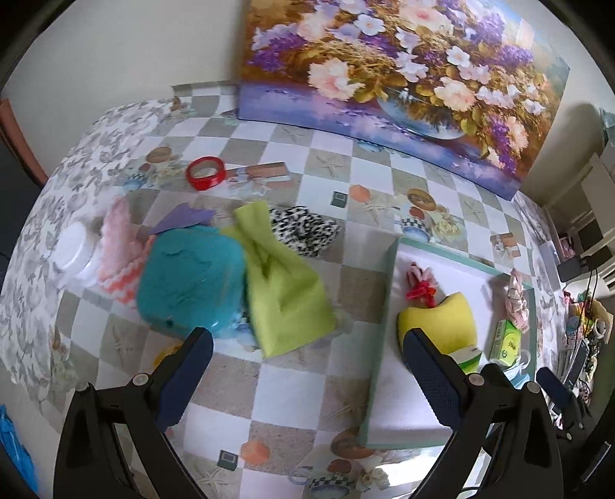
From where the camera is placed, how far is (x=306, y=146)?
0.338m

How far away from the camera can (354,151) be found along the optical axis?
34.6cm

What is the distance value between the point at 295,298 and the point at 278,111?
31.4 centimetres

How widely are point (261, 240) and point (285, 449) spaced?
212 mm

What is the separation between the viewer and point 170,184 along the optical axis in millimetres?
288

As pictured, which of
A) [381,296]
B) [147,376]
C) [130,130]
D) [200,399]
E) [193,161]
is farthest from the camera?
[130,130]

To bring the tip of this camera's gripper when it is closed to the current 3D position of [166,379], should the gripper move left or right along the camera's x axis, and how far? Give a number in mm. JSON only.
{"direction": "left", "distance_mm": 49}

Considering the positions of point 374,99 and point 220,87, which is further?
point 220,87

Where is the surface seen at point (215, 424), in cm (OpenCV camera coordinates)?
(-9.2, 16.2, 18.4)

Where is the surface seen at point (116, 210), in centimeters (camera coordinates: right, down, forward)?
(-18.7, -5.2, 17.2)

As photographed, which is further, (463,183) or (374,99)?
(463,183)

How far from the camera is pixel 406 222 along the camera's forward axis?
30.2 centimetres

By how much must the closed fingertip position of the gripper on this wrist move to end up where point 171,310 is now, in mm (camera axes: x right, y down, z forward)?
(-95, -2, 14)

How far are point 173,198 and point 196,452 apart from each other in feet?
1.034

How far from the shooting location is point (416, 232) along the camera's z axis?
298 mm

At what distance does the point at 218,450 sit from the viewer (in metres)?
0.173

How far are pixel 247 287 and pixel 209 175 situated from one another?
0.648 feet

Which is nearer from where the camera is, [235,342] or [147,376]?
[147,376]

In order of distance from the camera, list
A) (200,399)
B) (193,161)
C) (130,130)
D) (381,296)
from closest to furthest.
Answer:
(200,399), (381,296), (193,161), (130,130)

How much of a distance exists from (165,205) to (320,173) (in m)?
0.221

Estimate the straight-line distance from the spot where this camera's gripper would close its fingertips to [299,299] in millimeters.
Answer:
93

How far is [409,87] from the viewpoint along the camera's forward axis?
27.0 cm

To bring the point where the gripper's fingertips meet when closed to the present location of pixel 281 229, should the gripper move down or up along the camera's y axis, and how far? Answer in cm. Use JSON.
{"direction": "up", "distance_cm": 6.7}

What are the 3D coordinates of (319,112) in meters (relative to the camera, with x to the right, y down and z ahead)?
(0.021, -0.250, 0.332)

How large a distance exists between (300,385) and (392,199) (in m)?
0.269

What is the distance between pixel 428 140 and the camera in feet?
1.086

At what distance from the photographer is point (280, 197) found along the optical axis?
0.964ft
